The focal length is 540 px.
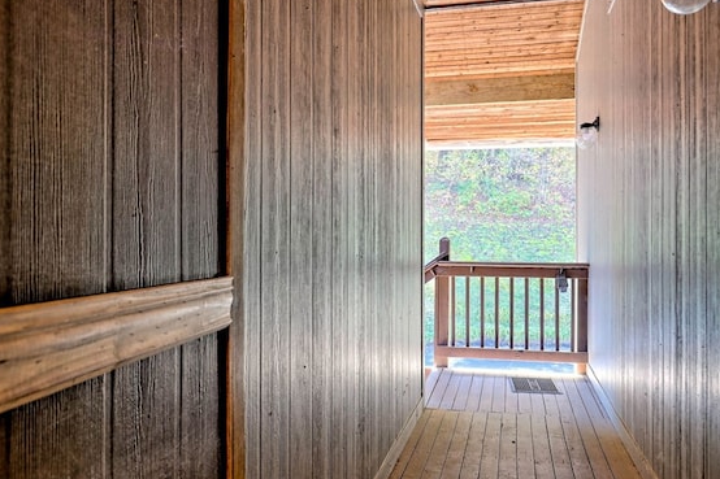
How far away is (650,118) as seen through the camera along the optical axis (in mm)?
2498

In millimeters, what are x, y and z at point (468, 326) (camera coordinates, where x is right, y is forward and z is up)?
(1005, 5009, -806)

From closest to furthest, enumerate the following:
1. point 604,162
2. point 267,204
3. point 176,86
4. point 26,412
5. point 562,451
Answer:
point 26,412, point 176,86, point 267,204, point 562,451, point 604,162

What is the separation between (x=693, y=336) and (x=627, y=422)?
136cm

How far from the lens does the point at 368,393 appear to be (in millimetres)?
2309

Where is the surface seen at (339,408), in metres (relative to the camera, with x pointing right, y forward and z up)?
(-0.07, 1.92, -0.60)

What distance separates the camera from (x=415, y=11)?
11.6 feet

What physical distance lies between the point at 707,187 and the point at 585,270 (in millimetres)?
3064

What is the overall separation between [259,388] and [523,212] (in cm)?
1156

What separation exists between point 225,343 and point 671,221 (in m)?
1.92

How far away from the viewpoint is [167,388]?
34.5 inches

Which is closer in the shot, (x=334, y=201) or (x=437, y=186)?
(x=334, y=201)

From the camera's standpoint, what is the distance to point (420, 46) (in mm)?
3726

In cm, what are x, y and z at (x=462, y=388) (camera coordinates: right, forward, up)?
(82, 437, -121)

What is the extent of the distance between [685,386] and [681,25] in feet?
4.55

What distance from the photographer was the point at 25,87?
649mm

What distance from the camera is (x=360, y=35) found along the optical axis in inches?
85.2

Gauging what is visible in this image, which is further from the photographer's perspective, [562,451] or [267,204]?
[562,451]

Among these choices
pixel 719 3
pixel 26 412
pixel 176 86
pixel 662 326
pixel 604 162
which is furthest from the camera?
pixel 604 162

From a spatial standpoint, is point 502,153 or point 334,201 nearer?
point 334,201

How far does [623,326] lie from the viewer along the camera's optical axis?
3.17 m

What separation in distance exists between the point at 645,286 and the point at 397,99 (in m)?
1.58

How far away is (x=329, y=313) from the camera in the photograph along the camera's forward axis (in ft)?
5.85
